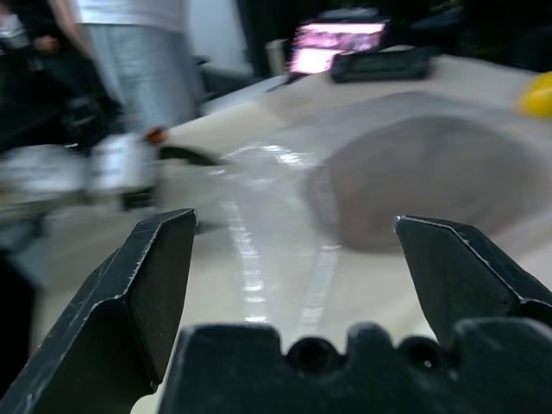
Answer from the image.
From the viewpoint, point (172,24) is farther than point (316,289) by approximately 66.3 centimetres.
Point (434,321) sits 8.4 centimetres from the camera.
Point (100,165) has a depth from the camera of 32.7 centimetres.
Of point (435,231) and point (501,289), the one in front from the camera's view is point (501,289).
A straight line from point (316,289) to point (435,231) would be 21.4 centimetres long.
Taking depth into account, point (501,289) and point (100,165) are 34.1 centimetres apart.
